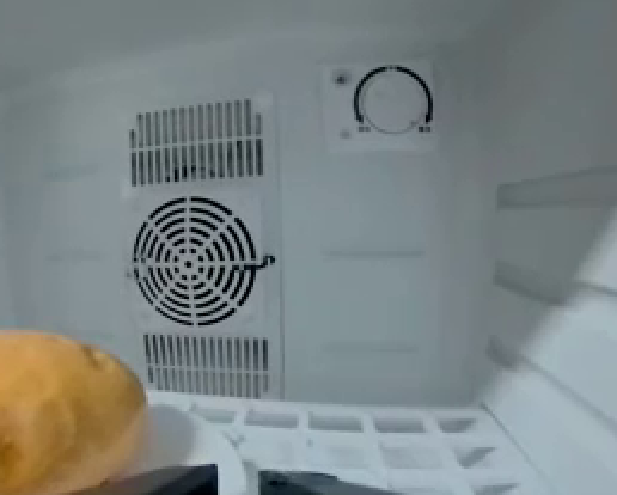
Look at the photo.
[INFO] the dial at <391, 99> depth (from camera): 208 millimeters
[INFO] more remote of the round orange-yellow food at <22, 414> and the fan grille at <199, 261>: The fan grille
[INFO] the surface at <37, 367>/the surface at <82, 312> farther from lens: The surface at <82, 312>
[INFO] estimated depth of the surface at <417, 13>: 184 millimeters
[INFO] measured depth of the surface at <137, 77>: 209 millimeters
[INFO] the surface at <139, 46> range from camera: 198 millimeters
